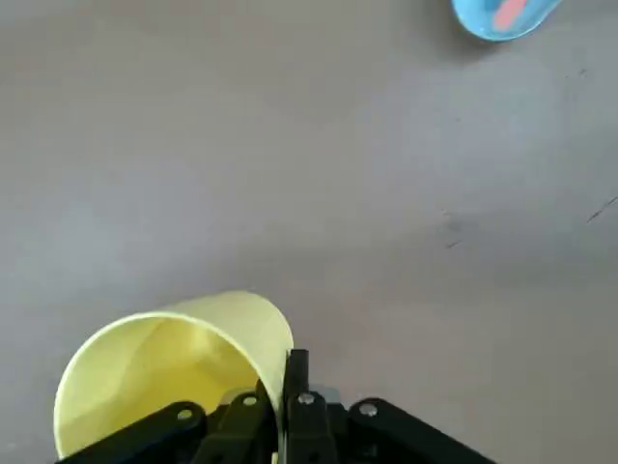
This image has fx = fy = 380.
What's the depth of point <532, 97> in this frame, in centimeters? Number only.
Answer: 31.6
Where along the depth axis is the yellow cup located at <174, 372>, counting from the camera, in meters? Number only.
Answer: 0.173
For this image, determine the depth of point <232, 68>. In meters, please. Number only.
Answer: 0.343
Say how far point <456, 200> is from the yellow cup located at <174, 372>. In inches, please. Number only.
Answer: 10.5
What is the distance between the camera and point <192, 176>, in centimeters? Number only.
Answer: 35.7
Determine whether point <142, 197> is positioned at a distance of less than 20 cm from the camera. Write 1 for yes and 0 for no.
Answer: 0
